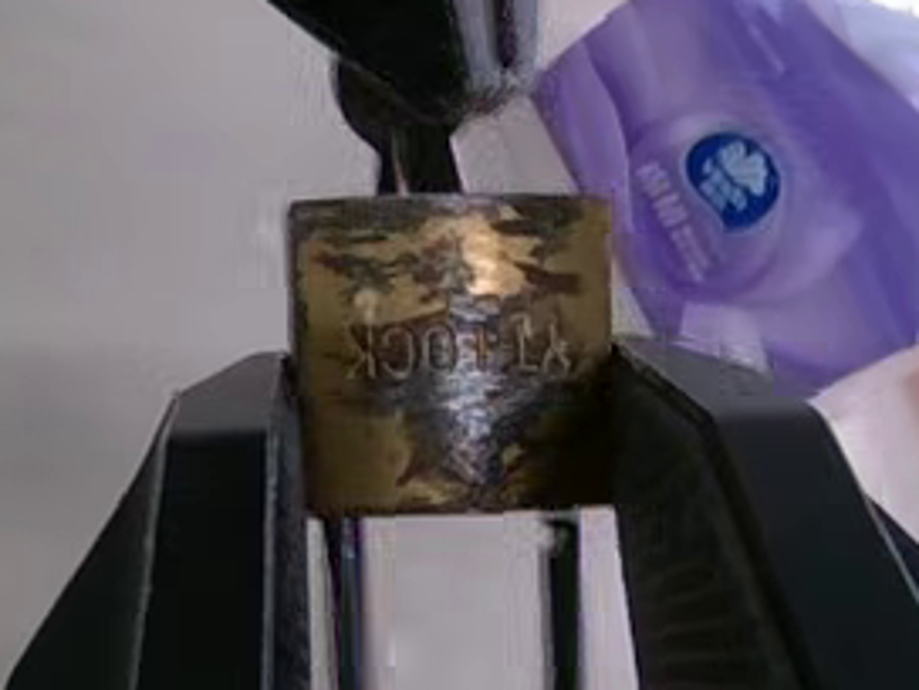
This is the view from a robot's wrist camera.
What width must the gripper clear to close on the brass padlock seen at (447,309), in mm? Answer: 23 mm, roughly.
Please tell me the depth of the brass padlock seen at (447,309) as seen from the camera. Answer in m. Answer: 0.098 m.
